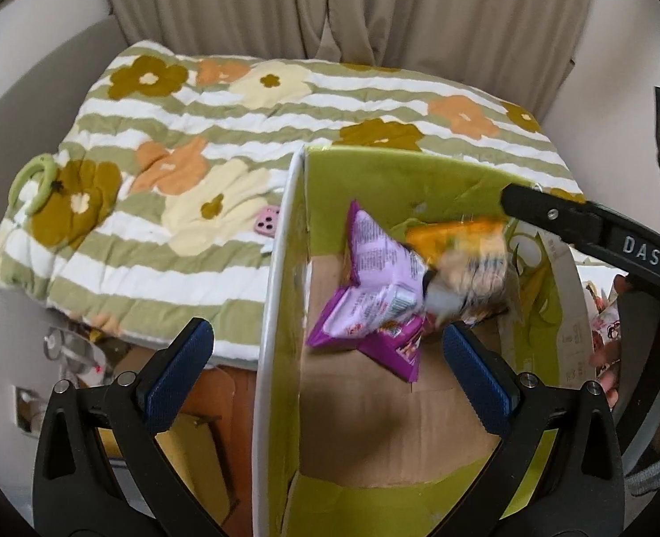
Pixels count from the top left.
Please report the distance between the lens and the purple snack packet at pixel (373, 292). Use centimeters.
Around 18.0 centimeters.

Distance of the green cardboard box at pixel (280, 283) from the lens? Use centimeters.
It's roughly 14.3 centimeters from the lens.

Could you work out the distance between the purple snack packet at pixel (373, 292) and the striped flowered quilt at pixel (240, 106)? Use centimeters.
The distance is about 73.7 centimeters.

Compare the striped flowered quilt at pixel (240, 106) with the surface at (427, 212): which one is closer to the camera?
That would be the surface at (427, 212).

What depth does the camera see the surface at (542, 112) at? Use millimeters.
About 883 millimeters from the camera.

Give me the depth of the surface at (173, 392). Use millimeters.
I'd say 73 millimeters.

